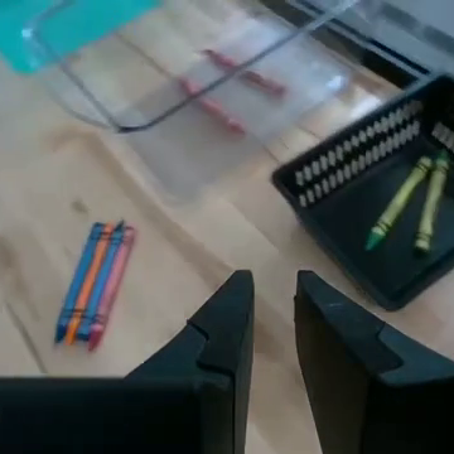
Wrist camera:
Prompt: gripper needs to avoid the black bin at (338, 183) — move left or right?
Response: Left.

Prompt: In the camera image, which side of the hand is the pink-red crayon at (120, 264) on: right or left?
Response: Left.

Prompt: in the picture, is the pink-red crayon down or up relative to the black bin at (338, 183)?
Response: Down.

